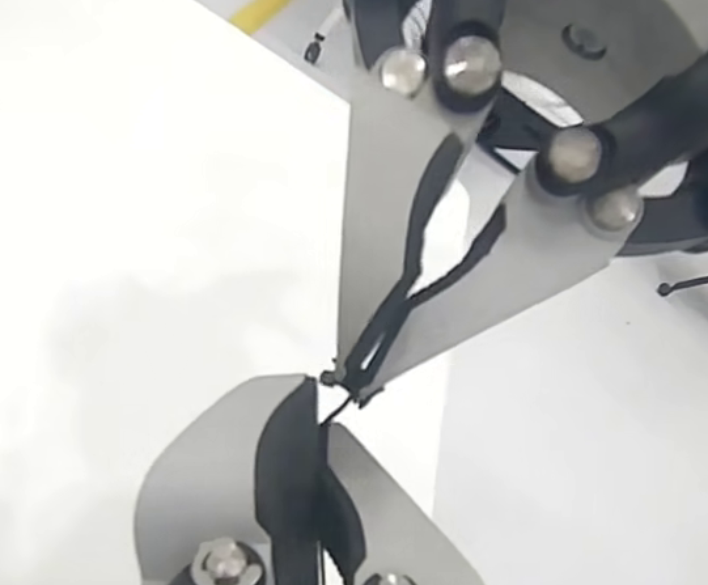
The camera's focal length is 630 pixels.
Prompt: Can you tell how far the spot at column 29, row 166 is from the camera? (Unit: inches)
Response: 14.9 in

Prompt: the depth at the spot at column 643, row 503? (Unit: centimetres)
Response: 171.1 cm

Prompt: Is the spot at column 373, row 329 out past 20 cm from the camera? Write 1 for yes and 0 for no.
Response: 0

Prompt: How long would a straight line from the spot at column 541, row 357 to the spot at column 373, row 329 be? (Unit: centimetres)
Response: 198.4 cm

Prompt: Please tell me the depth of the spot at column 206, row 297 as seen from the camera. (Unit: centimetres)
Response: 38.1 cm

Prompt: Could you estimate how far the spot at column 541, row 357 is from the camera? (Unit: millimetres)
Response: 1986 mm

